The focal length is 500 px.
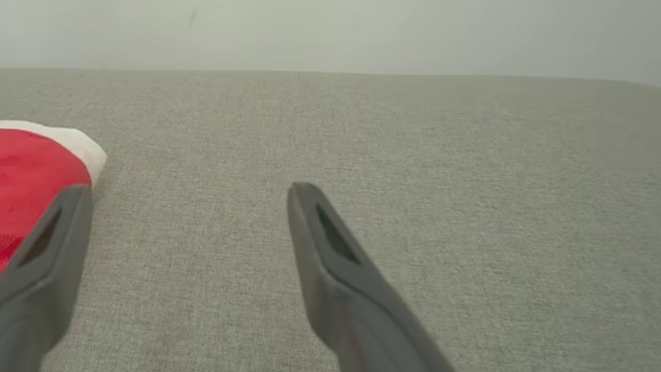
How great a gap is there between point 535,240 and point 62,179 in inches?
8.91

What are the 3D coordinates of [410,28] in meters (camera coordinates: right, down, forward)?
(0.081, -0.163, 0.539)

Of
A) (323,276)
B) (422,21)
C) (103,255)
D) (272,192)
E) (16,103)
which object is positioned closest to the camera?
(323,276)

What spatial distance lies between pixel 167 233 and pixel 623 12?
20.02 inches

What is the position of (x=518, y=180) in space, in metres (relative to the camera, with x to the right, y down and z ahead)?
(0.100, -0.004, 0.306)

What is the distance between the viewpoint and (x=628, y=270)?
26.3cm

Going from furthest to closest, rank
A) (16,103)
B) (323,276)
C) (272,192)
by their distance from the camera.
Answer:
(16,103) → (272,192) → (323,276)

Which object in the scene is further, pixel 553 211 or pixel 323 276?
pixel 553 211

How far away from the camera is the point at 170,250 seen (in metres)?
0.228

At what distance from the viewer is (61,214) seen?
0.088 metres

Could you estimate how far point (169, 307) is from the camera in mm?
206

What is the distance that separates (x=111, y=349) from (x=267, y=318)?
0.211 feet

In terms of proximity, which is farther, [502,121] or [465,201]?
[502,121]

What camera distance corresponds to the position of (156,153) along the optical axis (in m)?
0.286

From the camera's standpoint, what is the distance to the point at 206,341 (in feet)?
0.650

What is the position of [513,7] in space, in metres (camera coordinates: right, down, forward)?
(0.177, -0.177, 0.533)

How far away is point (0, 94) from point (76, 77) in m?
0.064

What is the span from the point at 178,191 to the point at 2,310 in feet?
0.648

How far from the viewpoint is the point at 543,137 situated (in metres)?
0.351

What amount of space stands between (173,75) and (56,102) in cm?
10.3

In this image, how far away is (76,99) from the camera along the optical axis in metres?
0.340

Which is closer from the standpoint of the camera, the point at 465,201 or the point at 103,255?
the point at 103,255

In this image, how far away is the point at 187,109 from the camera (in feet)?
1.103
